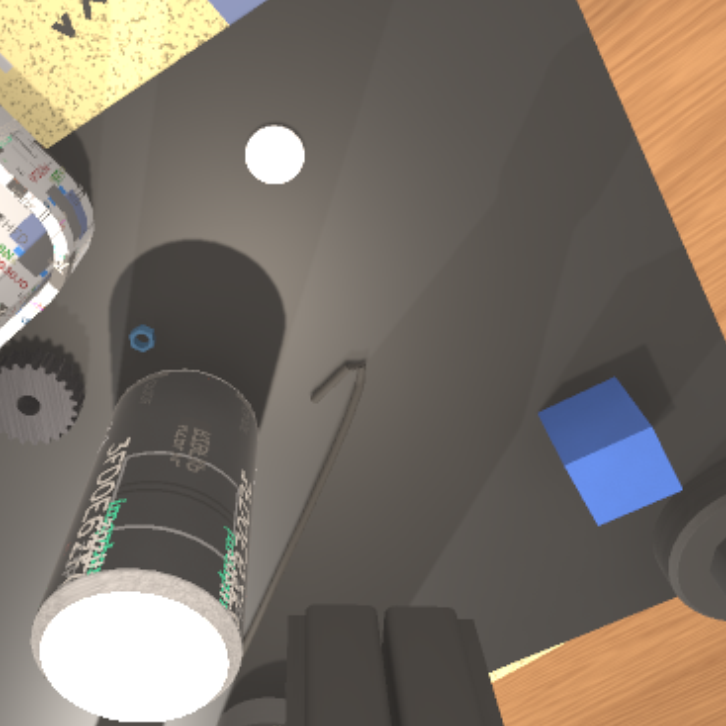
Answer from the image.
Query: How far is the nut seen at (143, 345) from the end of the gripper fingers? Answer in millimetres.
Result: I estimate 248 mm.
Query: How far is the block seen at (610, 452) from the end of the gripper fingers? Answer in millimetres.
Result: I estimate 249 mm.
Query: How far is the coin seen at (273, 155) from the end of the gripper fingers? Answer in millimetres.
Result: I estimate 224 mm.
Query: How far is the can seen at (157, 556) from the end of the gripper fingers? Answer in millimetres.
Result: I estimate 156 mm.
